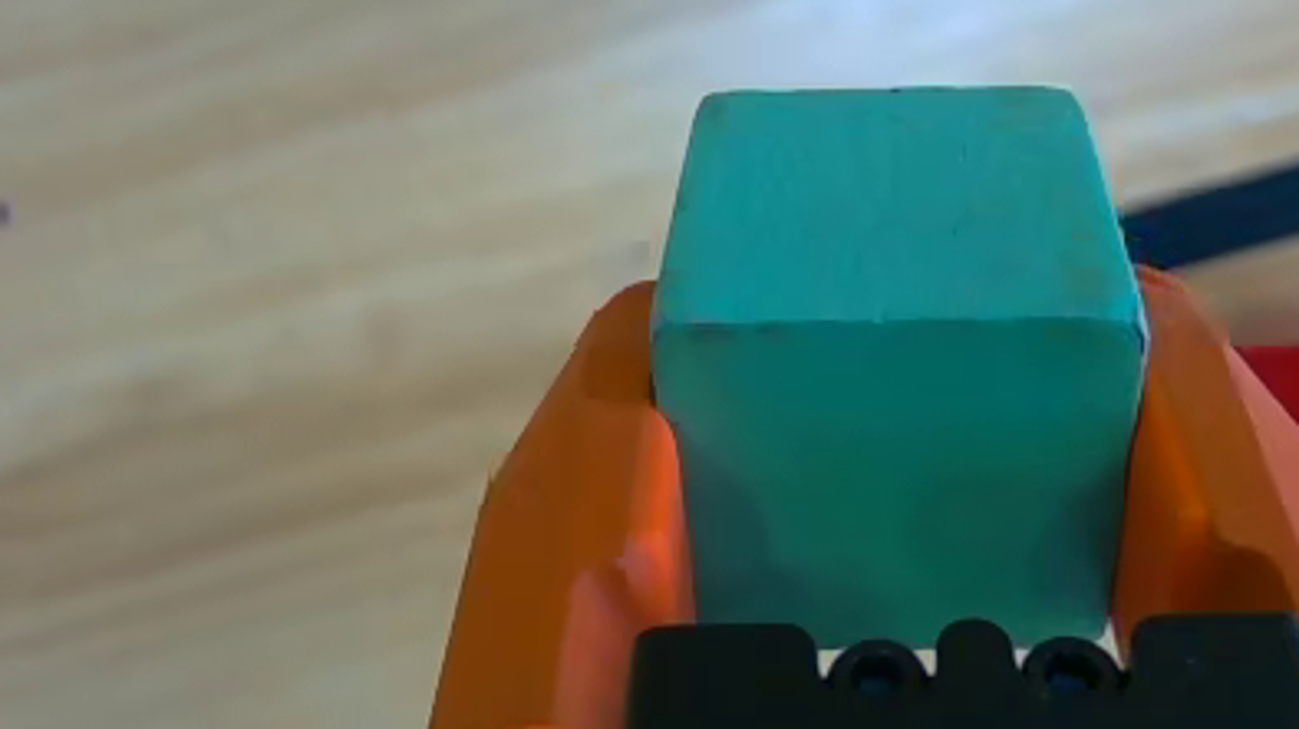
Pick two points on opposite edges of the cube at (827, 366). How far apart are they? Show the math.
True span ≈ 4.1 cm
Edges: (654, 366), (1142, 366)
Span in the image = 1142 - 654 = 488 px
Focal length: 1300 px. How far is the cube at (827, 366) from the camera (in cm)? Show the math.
Depth = focal length × true span / span in the image = 1300 × 4.1 / 488 = 10.9 cm
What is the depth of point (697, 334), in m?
0.109
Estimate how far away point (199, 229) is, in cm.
25.3
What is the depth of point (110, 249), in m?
0.254
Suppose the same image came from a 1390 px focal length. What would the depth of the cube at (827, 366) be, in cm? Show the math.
Depth = focal length × true span / span in the image = 1390 × 4.1 / 488 = 11.7 cm
